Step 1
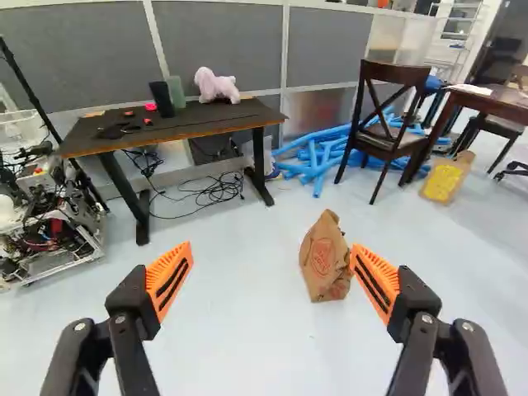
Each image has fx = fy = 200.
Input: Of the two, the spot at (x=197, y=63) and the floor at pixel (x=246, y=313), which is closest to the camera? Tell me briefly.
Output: The floor at pixel (x=246, y=313).
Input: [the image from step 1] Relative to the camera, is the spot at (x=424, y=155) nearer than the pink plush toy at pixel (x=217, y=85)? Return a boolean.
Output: False
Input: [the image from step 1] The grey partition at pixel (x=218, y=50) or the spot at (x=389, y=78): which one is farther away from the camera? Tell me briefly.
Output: The grey partition at pixel (x=218, y=50), I'd say.
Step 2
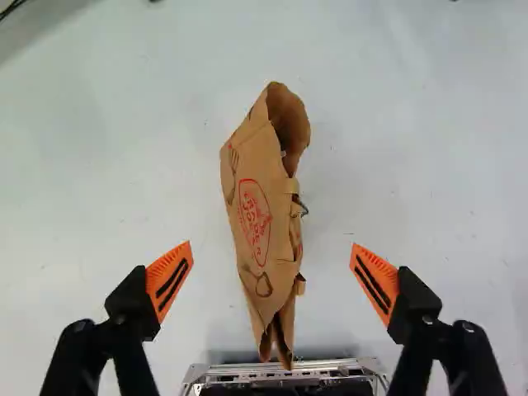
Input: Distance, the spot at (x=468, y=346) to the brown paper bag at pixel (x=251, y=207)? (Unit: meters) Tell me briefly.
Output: I'd say 0.34 m.
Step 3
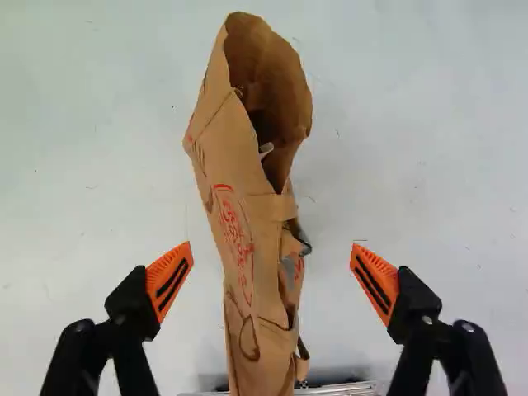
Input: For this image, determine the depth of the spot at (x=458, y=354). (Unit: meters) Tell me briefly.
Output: Depth: 0.10 m.
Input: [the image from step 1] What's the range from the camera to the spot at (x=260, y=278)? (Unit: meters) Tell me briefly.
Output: Looks like 1.07 m.
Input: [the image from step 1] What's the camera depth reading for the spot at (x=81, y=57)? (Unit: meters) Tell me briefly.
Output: It's 1.08 m away.
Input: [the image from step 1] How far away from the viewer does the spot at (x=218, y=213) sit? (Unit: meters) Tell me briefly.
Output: 1.47 m.
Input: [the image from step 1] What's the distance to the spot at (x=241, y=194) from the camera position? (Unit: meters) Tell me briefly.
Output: Approximately 1.63 m.
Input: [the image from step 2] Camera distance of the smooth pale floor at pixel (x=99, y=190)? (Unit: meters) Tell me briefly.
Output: 0.58 m, roughly.
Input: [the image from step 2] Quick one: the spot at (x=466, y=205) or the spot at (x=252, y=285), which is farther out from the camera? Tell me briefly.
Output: The spot at (x=466, y=205), it's more distant.
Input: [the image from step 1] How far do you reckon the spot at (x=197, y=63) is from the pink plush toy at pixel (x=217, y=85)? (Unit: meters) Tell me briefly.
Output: Looks like 0.21 m.
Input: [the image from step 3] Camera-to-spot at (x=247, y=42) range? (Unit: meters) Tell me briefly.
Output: Roughly 0.14 m from the viewpoint.
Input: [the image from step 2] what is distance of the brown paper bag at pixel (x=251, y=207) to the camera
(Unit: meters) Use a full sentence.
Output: The camera is 0.39 m from the brown paper bag at pixel (x=251, y=207).
